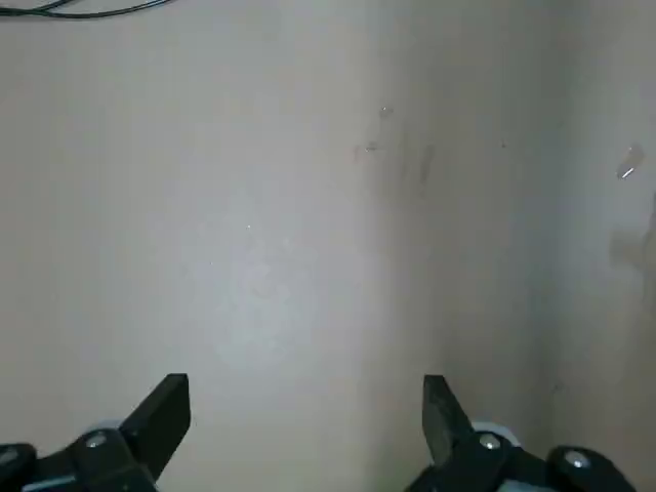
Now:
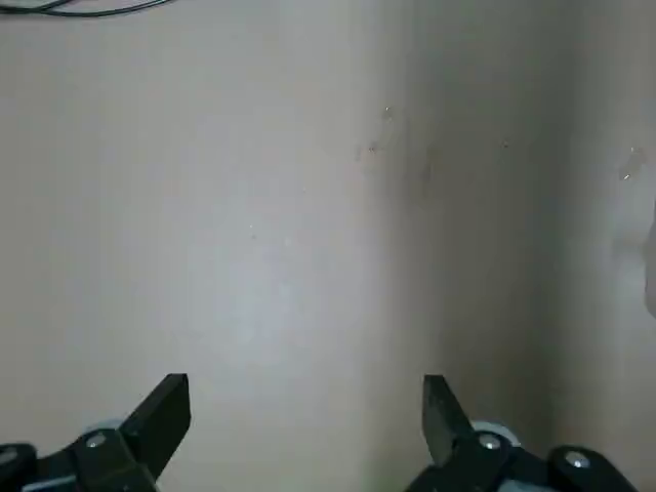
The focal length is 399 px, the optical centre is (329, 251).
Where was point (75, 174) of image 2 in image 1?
[74, 175]
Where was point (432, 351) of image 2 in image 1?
[430, 351]
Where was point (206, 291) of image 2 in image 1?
[205, 291]
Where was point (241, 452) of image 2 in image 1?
[240, 452]
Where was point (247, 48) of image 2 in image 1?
[245, 49]
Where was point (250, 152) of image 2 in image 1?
[248, 152]
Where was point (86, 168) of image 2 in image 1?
[85, 169]
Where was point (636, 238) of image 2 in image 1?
[634, 237]
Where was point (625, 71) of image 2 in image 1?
[623, 70]
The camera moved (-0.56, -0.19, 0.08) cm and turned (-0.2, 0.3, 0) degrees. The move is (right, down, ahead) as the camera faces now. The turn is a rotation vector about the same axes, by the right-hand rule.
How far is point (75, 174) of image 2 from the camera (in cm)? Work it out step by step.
Match in image 1: (74, 175)
Lens distortion: small
With the camera's turn undone = (74, 175) rotated by (0.2, -0.3, 0) degrees = (71, 173)
Shift in x = 71 − 75 = -4 px, too small to triangulate
Depth by eye ≈ 58.8 cm
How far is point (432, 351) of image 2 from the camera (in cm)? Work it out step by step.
Match in image 1: (430, 351)
Lens distortion: small
With the camera's turn undone = (430, 351) rotated by (0.2, -0.3, 0) degrees = (428, 349)
Shift in x = 428 − 432 = -4 px, too small to triangulate
Depth by eye ≈ 63.0 cm
